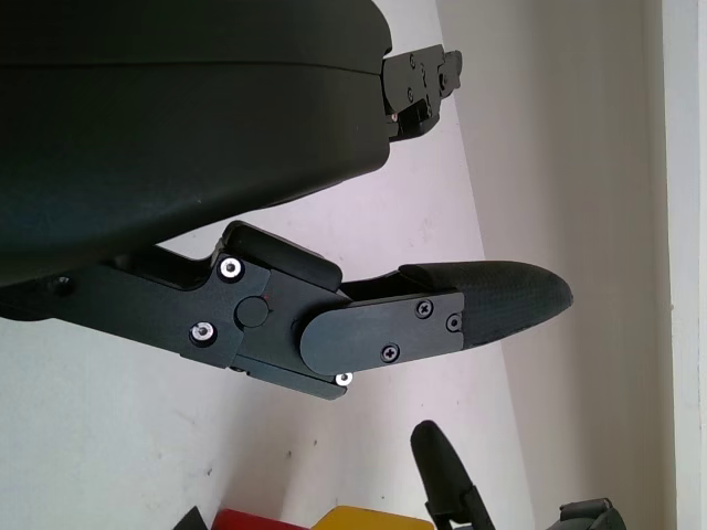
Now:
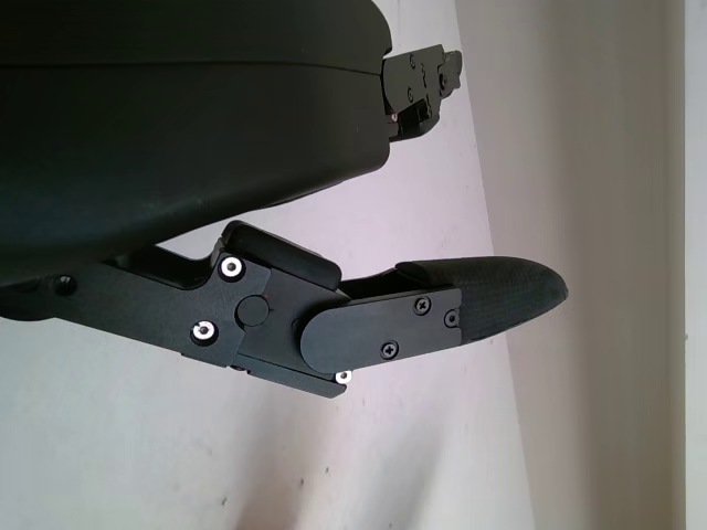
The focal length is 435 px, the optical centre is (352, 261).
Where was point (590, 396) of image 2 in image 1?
[581, 369]
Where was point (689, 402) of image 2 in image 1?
[678, 371]
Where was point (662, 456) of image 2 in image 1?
[652, 425]
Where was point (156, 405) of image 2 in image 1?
[136, 378]
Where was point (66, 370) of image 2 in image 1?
[42, 343]
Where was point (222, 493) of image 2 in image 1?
[208, 464]
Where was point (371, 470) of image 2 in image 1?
[361, 443]
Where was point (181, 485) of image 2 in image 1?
[165, 456]
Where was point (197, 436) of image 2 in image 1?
[179, 409]
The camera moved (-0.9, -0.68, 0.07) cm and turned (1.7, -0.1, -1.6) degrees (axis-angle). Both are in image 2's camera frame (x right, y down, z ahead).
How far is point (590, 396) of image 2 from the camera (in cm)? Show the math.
Match in image 1: (581, 369)
Lens distortion: small
Without the rotation = (581, 369) rotated by (-1.7, 0.1, 1.6) degrees = (581, 389)
Shift in x = 581 - 590 = -9 px, too small to triangulate
Depth ≈ 43.0 cm
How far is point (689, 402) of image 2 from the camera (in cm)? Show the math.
Match in image 1: (678, 371)
Lens distortion: small
Without the rotation = (678, 371) rotated by (-1.7, 0.1, 1.6) degrees = (678, 394)
Shift in x = 678 - 689 = -11 px
Pixels from centre = 678 - 352 = 326 px
Depth = (focal length × move right - pixels from centre × move ahead) / shift = (435 × (-0.9) - 326 × 0.07) / (-11) = (-391.5 - 22.82) / (-11) = -414.32 / (-11) = 37.7 cm
